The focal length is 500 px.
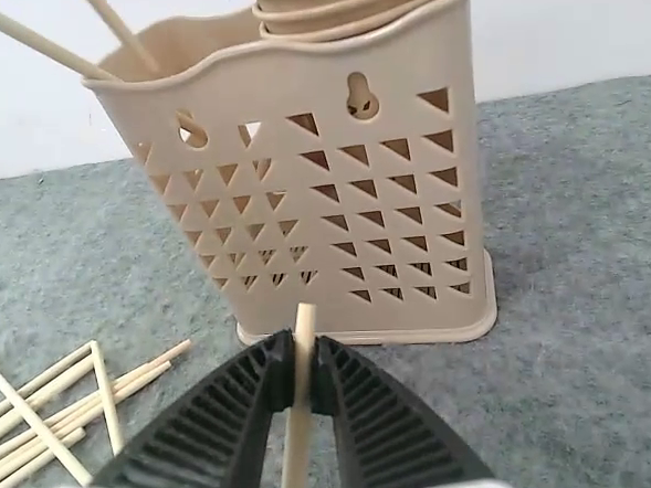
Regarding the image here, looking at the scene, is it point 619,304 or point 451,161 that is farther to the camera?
point 619,304

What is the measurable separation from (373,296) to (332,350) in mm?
111

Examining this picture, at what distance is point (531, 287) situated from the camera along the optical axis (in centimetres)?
25.6

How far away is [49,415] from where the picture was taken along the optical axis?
280 millimetres

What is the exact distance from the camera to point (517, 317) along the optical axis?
0.24 metres

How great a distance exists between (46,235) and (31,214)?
0.06 m

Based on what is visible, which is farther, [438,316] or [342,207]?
[438,316]

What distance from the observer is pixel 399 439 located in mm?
90

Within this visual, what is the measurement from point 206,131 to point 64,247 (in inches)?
11.39

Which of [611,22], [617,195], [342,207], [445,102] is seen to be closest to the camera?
[445,102]

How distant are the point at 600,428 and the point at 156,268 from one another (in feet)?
0.95

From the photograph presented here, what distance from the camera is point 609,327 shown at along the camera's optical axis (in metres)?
0.23

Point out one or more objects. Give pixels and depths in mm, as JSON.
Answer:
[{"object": "basket", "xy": [337, 207], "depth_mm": 204}]

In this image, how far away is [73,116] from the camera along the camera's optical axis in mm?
569

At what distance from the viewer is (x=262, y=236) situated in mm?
224

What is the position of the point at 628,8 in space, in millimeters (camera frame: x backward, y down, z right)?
(-370, -176, 226)

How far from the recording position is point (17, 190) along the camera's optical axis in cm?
54.9

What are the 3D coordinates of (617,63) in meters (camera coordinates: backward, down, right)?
(-0.396, -0.144, 0.233)
